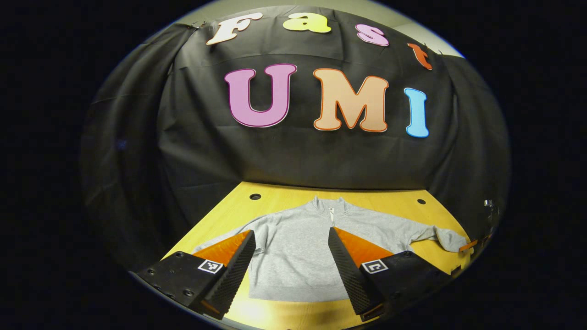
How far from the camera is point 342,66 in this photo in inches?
17.10

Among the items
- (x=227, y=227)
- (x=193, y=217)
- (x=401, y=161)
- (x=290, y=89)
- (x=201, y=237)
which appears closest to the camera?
(x=201, y=237)

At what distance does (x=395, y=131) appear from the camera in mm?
526

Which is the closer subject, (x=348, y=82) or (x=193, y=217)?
(x=348, y=82)

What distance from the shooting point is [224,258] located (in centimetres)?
8.0

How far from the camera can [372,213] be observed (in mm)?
487

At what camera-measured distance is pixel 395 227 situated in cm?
39.1

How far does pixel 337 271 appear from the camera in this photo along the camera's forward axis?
26.6cm

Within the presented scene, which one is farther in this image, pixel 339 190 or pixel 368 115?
pixel 339 190

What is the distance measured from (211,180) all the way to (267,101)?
51.9cm

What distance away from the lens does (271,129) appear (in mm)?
588

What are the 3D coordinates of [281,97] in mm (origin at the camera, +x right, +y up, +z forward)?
(-46, 313, 509)

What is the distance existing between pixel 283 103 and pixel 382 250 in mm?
579

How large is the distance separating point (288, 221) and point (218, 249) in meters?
0.406

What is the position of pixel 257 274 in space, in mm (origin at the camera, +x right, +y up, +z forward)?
(-87, -294, 259)

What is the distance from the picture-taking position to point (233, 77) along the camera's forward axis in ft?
1.570

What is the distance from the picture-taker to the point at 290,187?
2.362 ft

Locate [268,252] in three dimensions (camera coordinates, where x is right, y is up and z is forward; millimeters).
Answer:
(-67, -259, 334)

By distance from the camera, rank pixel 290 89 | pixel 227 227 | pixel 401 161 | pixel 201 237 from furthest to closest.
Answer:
pixel 401 161 → pixel 290 89 → pixel 227 227 → pixel 201 237

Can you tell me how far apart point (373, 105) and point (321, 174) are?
424mm

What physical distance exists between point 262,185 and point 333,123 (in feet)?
1.557

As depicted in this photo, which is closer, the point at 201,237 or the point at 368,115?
the point at 201,237

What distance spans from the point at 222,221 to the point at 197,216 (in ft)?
1.335
